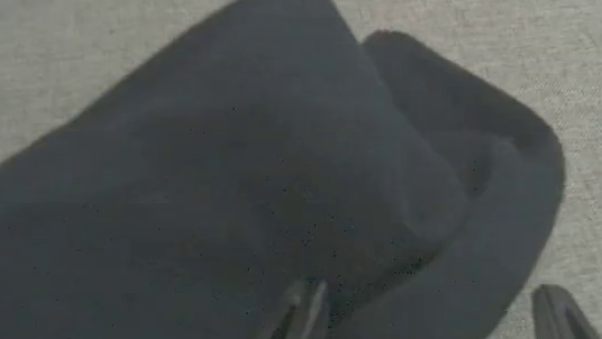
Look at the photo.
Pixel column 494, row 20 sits 17.4 centimetres from the camera.
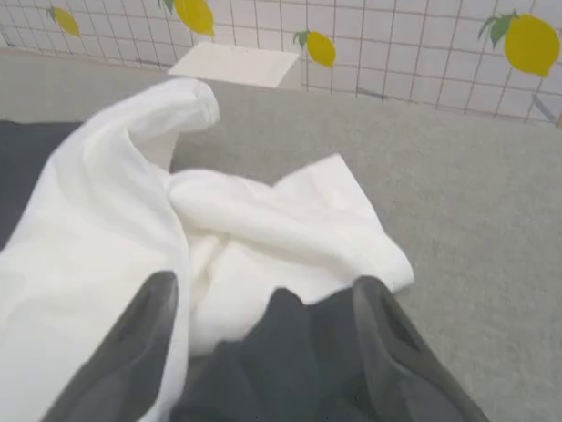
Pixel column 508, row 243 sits 22.8 centimetres from the camera.
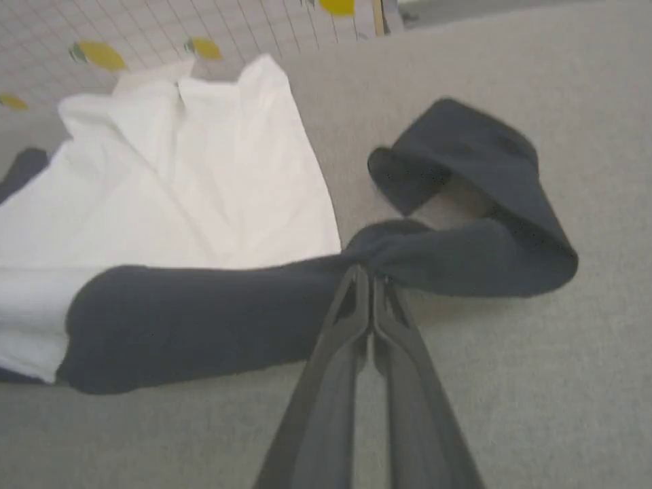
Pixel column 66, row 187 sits 30.9 centimetres from the camera.
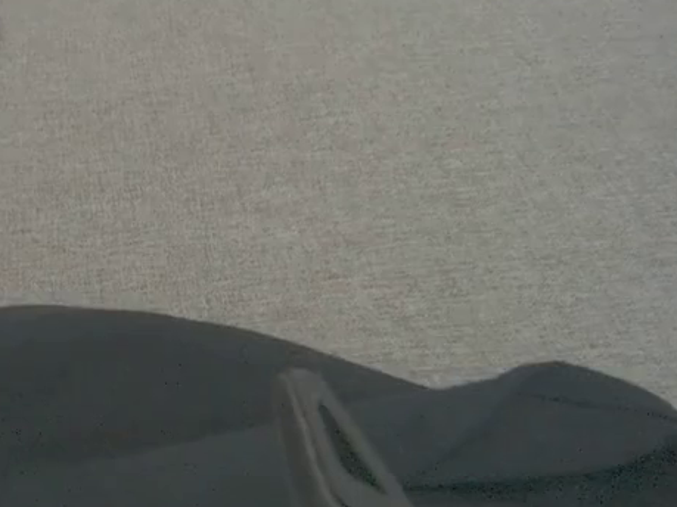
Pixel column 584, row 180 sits 26.3 centimetres from the camera.
